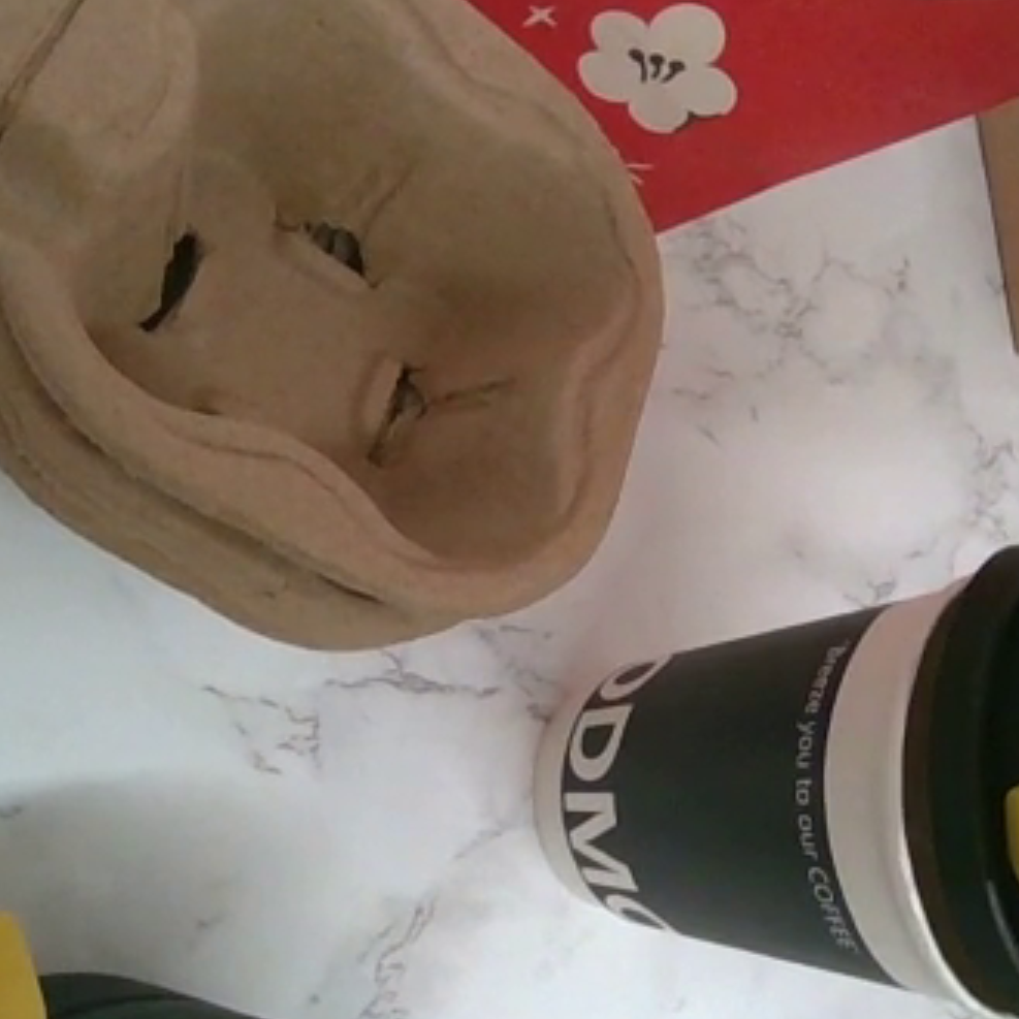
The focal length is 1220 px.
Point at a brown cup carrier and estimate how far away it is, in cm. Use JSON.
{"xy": [283, 271], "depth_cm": 22.3}
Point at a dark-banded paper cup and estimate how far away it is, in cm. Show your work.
Location: (785, 797)
Endpoints: (813, 964), (906, 601)
Span in pixels = sqrt((906 - 813)**2 + (964 - 601)**2) = 375 px
Physical span ~ 7.3 cm
Distance from the camera = focal length * physical span / span in pixels = 1220 * 7.3 / 375 = 23.7 cm
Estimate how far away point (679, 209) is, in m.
0.320
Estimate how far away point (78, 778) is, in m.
0.219
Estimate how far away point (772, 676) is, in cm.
24.3
